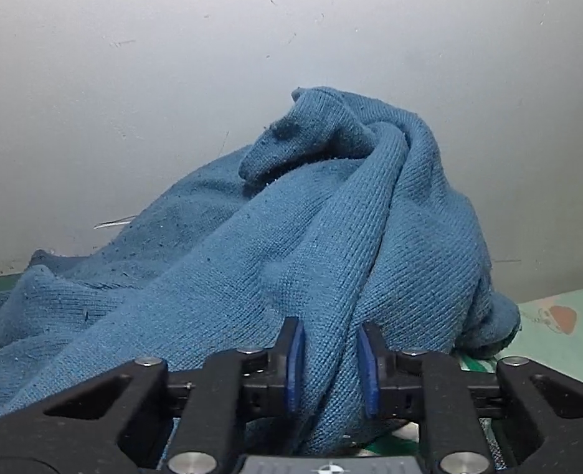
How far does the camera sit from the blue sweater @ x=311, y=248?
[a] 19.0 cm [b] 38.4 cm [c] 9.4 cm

a

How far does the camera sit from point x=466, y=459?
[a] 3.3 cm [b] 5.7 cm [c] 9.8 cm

b

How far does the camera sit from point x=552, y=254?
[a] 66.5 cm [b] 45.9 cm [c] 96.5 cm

b

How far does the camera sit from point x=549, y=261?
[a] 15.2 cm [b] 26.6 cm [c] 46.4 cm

c

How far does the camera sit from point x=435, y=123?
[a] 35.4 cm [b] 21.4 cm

a

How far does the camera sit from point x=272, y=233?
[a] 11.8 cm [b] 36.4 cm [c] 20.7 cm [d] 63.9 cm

c

